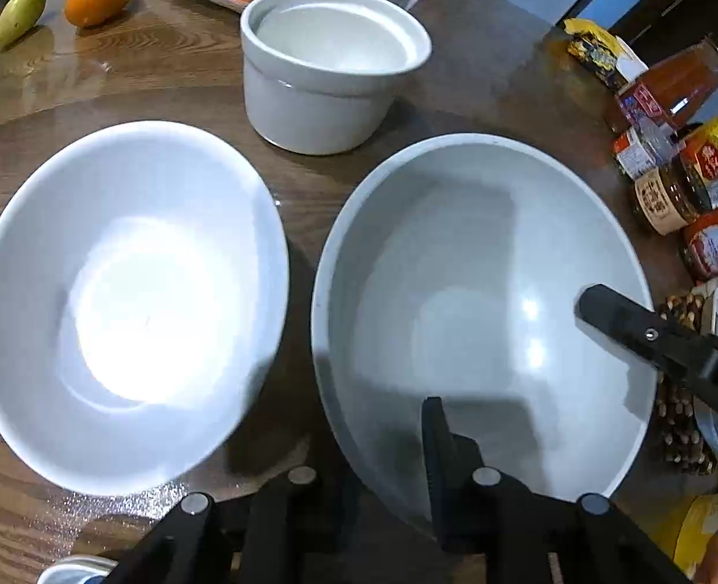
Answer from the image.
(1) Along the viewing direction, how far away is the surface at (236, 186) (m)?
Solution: About 0.105 metres.
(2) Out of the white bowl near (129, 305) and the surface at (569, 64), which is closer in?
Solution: The white bowl near (129, 305).
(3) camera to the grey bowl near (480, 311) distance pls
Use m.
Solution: About 0.152 metres.
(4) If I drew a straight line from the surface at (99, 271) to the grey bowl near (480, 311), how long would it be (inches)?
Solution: About 6.6 inches.
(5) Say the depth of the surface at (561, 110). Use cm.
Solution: About 26.6 centimetres.
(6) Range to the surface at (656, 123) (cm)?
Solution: About 23.6 centimetres.
